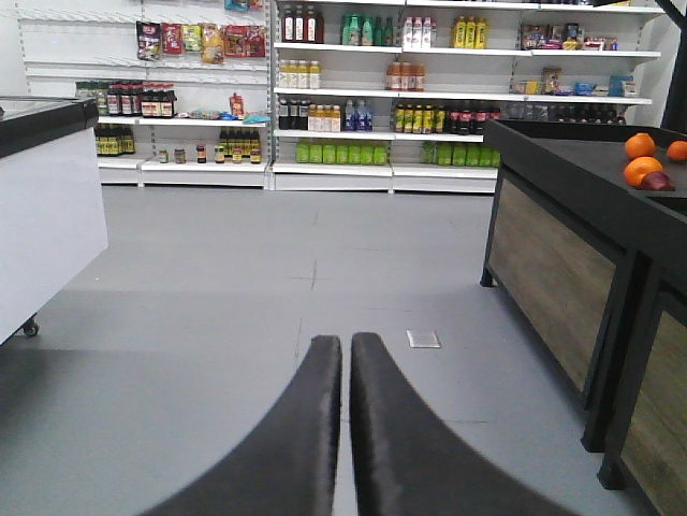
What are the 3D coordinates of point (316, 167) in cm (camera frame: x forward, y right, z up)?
(406.1, -19.0, 56.4)

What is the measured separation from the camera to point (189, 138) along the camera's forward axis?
421.1cm

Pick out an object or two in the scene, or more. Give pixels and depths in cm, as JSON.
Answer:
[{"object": "dark wooden display stand", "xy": [570, 247], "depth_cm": 162.0}]

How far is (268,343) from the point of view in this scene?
6.498ft

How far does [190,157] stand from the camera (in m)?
4.20

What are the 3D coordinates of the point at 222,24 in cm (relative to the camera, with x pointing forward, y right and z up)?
(400.9, -88.3, 162.2)

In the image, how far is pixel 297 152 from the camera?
4.15 meters

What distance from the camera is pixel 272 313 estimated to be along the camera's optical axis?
219.7 cm

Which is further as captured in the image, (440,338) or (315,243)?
(315,243)

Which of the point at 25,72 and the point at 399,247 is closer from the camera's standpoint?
the point at 399,247

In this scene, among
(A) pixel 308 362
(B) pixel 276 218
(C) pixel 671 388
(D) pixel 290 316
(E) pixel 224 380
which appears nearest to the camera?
(A) pixel 308 362

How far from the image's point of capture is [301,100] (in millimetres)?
4107

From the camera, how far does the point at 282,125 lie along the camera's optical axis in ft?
13.28

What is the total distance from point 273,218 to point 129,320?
1.42m

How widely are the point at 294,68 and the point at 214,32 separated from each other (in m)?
0.71

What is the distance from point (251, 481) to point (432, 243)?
3030 millimetres

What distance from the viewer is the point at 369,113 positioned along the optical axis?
13.179ft

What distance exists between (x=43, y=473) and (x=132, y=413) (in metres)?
0.28
